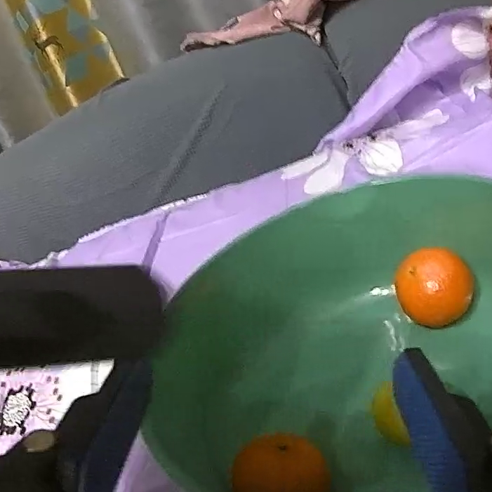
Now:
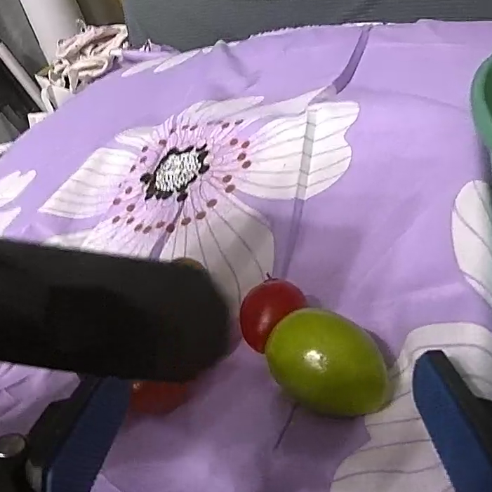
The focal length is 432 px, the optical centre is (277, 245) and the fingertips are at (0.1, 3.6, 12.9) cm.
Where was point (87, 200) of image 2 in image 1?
out of view
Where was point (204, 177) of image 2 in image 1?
[34, 412]
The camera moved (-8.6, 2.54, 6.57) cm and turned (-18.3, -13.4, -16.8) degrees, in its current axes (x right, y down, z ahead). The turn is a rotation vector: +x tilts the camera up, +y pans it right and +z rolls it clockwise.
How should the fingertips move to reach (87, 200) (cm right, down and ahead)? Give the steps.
Match in image 1: out of view, so can't triangulate
Estimated depth ≈ 29.4 cm
Right of the camera ≈ -13.9 cm
Down from the camera ≈ -3.3 cm
Offset = (right, down, depth) − fingertips = (-13.9, -3.3, 29.4) − (0.1, 3.6, 12.9) = (-14.0, -6.9, 16.5) cm
Would closing now pinch that exact spot? no
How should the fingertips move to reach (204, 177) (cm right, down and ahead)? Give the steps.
Match in image 1: (34, 412)
Lens distortion: too large to triangulate
Estimated depth ≈ 27.4 cm
Right of the camera = (x − centre x) × depth ÷ focal length = (204 − 277) × 27.4 ÷ 432 = -4.6 cm
Down from the camera = (y − centre y) × depth ÷ focal length = (177 − 245) × 27.4 ÷ 432 = -4.3 cm
Offset = (right, down, depth) − fingertips = (-4.6, -4.3, 27.4) − (0.1, 3.6, 12.9) = (-4.7, -7.9, 14.5) cm
Would closing now pinch that exact spot? no
